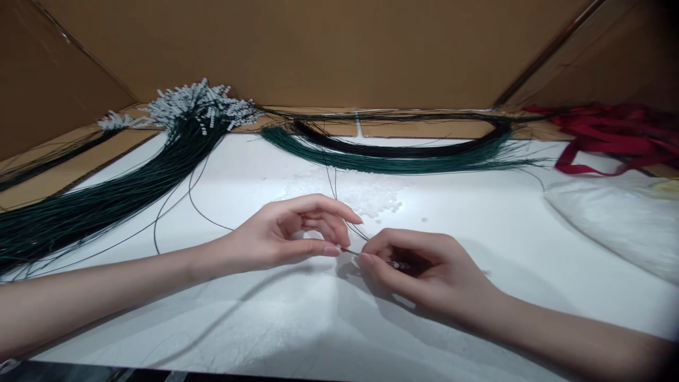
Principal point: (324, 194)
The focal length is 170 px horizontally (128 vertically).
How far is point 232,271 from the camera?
133 millimetres

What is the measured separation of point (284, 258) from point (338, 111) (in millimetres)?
454

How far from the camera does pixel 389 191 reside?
23.7 cm

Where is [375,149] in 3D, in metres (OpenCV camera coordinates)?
(0.095, -0.110, 0.310)

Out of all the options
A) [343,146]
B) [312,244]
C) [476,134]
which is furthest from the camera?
[476,134]

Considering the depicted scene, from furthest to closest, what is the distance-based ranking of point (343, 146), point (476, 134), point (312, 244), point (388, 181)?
point (476, 134) → point (343, 146) → point (388, 181) → point (312, 244)

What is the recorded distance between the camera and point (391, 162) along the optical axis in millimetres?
275

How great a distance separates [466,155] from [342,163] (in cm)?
21.3

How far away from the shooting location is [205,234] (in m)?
0.19

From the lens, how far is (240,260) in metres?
0.13

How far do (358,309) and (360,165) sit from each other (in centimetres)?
23.5

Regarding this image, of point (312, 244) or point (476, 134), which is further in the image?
point (476, 134)

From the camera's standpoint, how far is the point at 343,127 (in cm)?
36.4

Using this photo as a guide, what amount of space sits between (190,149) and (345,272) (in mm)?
338

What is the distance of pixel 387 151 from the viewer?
1.012 feet

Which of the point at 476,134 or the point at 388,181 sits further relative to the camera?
the point at 476,134

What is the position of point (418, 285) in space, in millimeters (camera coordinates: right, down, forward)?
(64, 82, 113)

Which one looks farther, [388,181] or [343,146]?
[343,146]

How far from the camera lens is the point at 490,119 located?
376mm

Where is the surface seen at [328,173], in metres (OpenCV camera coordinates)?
(0.006, -0.043, 0.253)

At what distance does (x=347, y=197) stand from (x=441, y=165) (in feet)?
0.59

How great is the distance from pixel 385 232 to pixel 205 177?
27.9 cm

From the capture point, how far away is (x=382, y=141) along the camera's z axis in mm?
328
